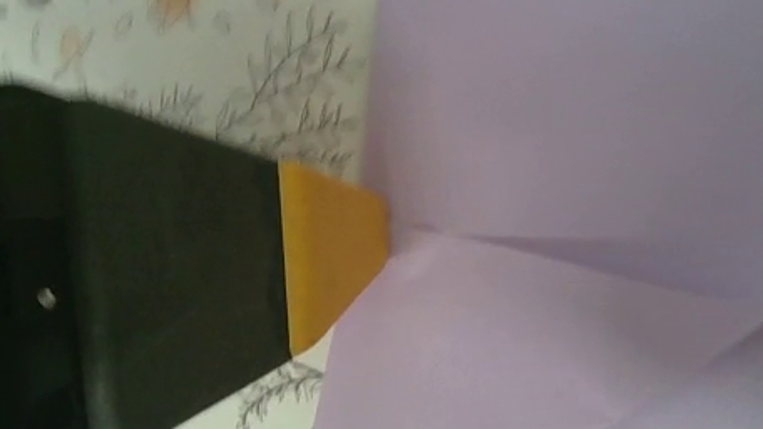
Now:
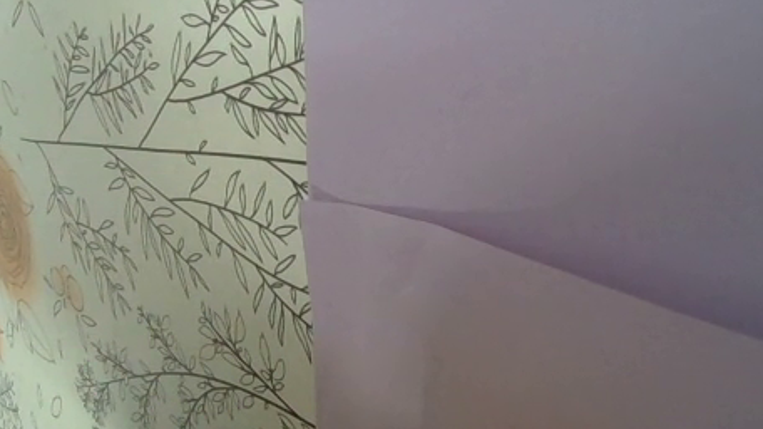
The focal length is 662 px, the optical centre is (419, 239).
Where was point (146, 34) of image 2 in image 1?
[195, 102]
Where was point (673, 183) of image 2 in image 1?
[533, 201]
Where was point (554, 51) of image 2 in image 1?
[479, 136]
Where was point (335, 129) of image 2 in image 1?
[343, 170]
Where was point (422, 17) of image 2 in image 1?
[407, 112]
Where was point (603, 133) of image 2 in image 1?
[501, 176]
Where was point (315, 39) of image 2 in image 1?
[335, 117]
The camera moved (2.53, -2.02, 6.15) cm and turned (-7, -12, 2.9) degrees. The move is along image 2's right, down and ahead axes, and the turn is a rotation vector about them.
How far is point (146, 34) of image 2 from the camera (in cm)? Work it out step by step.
Same point in image 1: (195, 102)
Lens distortion: small
With the camera's turn undone = (195, 102) rotated by (7, 12, -2.9) degrees = (328, 32)
Shift in x = 328 - 146 = 182 px
Pixels from centre = 328 - 419 = -91 px
Depth = (focal length * move right - pixels from centre * move ahead) / shift = (662 * 2.53 - (-91) * 6.15) / 182 = (1674.86 - (-559.65)) / 182 = 2234.51 / 182 = 12.3 cm
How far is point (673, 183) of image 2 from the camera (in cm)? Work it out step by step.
Same point in image 1: (533, 201)
Lens distortion: small
With the camera's turn undone = (533, 201) rotated by (7, 12, -2.9) degrees = (682, 104)
Shift in y = 104 - 183 = -79 px
Pixels from centre = 104 - 239 = -135 px
Depth = (focal length * move down - pixels from centre * move ahead) / shift = (662 * (-2.02) - (-135) * 6.15) / (-79) = (-1337.24 - (-830.25)) / (-79) = -506.99 / (-79) = 6.4 cm
